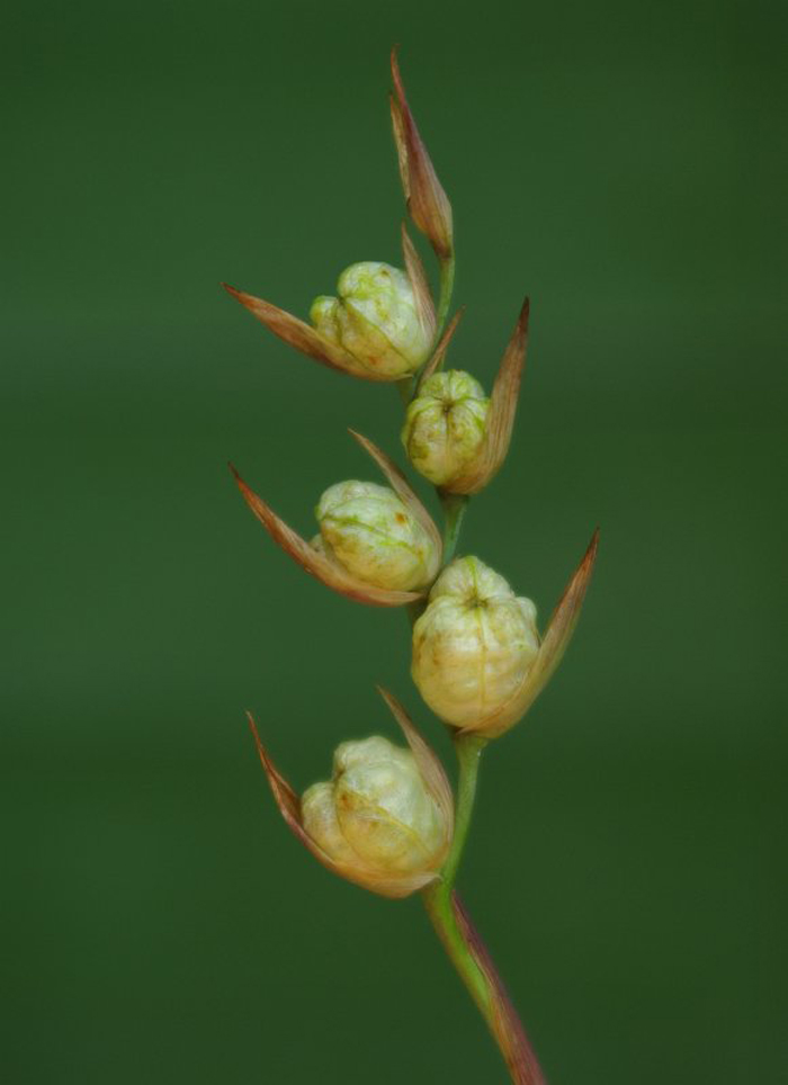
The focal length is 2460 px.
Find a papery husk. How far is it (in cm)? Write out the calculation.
Pixel: (545, 652)
Endpoints: (493, 737), (597, 528)
Apparent span = √((597 - 493)² + (737 - 528)²) = 233 px
Actual span ≈ 1.7 cm
Depth = focal length · actual span / apparent span = 2460 · 1.7 / 233 = 17.9 cm
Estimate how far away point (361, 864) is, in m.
0.181
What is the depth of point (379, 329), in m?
0.182
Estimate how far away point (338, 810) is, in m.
0.181
